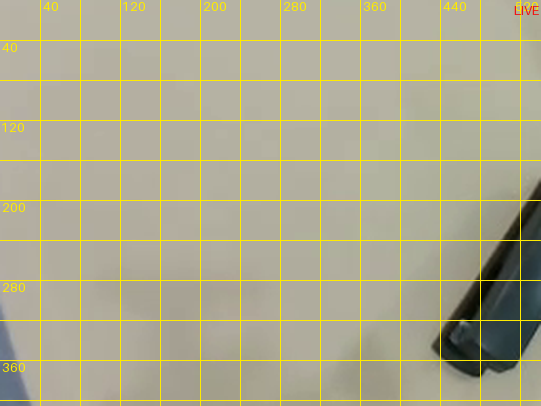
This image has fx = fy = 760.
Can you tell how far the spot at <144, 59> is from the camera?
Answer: about 16.7 in
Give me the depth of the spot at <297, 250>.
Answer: about 16.2 in
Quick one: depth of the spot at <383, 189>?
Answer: about 16.4 in
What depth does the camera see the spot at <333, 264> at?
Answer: about 16.1 in
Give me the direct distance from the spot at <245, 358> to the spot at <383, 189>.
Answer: about 4.7 in
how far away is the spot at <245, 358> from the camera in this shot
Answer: about 15.8 in
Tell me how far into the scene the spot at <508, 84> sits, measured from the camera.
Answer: about 16.7 in
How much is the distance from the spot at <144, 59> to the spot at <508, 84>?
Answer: about 8.3 in
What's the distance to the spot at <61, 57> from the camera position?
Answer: about 16.6 in
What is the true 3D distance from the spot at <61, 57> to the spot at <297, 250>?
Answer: about 6.9 in
